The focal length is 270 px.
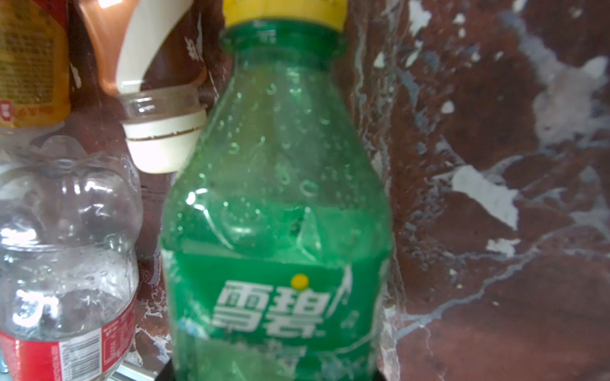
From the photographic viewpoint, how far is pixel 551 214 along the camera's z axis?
0.105 m

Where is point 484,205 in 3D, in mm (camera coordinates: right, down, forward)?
(63, 5, 108)

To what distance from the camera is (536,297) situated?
11.3 cm

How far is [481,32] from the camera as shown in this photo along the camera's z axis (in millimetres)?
95

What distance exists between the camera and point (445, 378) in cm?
12.9

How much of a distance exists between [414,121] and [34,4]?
147 mm

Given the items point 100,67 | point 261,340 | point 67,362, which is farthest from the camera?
point 67,362

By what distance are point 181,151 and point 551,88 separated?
0.121 m

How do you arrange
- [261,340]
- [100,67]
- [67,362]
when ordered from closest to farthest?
[261,340] < [100,67] < [67,362]

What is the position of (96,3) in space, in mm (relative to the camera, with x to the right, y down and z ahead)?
(-60, -51, 72)

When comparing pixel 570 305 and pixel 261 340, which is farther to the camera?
pixel 570 305

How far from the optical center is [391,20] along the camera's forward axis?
3.86 inches

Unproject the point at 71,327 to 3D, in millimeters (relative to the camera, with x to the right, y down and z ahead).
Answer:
(-100, 55, 101)

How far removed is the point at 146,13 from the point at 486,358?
17.3 cm

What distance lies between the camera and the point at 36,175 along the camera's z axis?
89 millimetres

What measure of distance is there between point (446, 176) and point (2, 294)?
0.176 metres

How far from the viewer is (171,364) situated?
0.239ft

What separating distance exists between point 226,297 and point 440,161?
89mm

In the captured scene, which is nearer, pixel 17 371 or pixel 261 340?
pixel 261 340

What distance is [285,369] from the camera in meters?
0.053

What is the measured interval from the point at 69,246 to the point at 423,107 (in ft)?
0.466

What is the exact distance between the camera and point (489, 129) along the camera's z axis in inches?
3.99

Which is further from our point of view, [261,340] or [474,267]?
[474,267]
